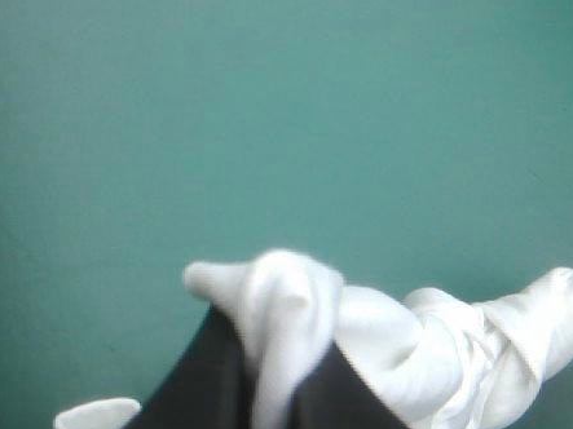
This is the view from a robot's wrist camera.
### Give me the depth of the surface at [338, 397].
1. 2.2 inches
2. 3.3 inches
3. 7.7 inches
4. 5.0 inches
2. 3.3 inches

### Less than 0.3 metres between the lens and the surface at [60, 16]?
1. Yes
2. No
2. No

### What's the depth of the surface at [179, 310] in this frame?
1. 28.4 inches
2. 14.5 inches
2. 14.5 inches

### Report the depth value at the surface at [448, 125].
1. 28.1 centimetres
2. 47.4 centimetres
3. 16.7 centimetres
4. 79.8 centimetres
2. 47.4 centimetres

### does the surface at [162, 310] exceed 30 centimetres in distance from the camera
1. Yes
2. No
1. Yes

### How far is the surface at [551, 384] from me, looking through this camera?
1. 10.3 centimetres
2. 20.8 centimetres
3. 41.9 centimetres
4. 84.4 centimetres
3. 41.9 centimetres

